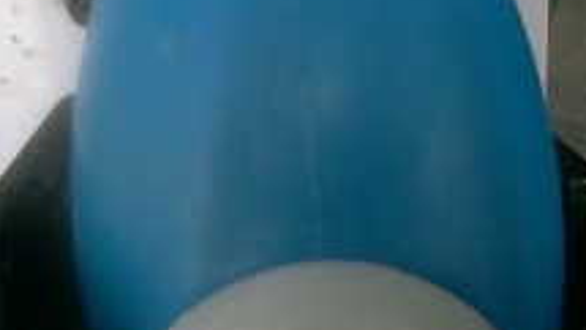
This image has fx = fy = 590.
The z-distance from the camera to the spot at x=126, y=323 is 7.0 centimetres.
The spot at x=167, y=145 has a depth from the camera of 6.8 centimetres.
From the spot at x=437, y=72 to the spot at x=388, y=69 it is 0.6 centimetres.
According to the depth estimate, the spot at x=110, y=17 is 7.3 centimetres from the camera.
